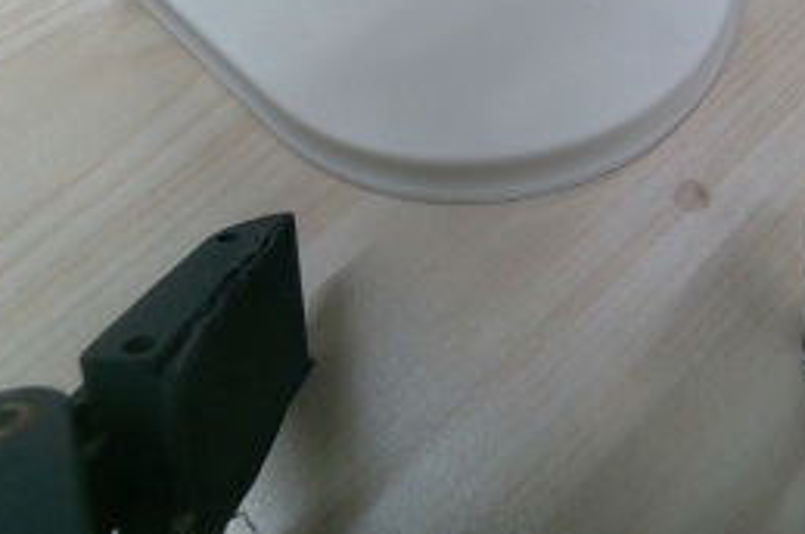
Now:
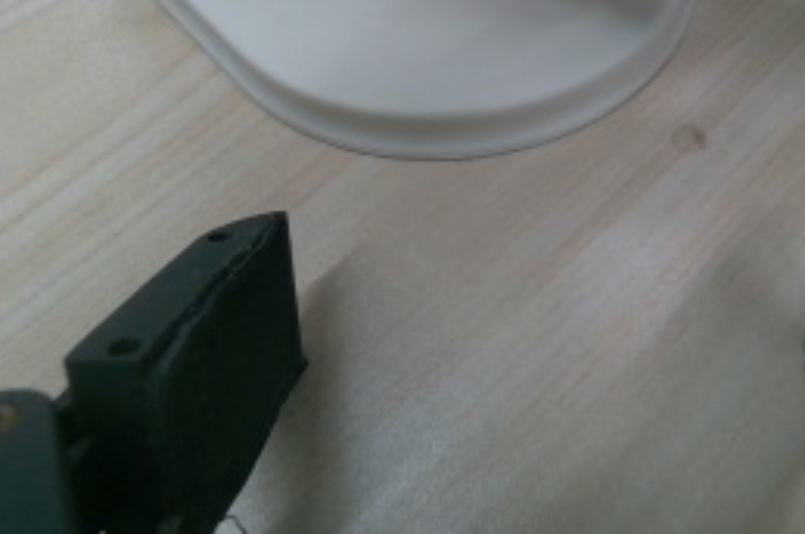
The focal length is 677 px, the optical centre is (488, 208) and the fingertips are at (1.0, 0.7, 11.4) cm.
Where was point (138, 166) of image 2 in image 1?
[145, 198]
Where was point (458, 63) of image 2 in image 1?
[475, 106]
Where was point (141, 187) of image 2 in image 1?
[149, 220]
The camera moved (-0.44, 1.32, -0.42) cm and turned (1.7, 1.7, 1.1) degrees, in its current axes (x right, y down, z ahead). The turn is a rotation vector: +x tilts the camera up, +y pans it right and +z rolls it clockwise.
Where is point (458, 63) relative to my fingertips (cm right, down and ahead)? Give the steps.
Same point in image 1: (475, 106)
Lens distortion: small
With the camera's turn undone = (475, 106) rotated by (-1.7, -1.7, -1.1) degrees = (453, 127)
Disparity in y = 127 - 63 = 64 px
Pixels from centre = 127 - 208 = -81 px
Depth = (focal length · move down - pixels from centre · move ahead) / disparity = (677 · 1.32 - (-81) · (-0.42)) / 64 = (893.64 - 34.02) / 64 = 859.62 / 64 = 13.4 cm
Right of the camera = (x - centre x) · depth / focal length = (458 - 488) · 13.4 / 677 = -0.6 cm
Down from the camera = (y - centre y) · depth / focal length = (63 - 208) · 13.4 / 677 = -2.9 cm
From the fingertips = (right, down, depth) - fingertips = (-0.6, -2.9, 13.4) - (1.0, 0.7, 11.4) = (-1.6, -3.6, 2.0) cm
Would closing now pinch that exact spot? no
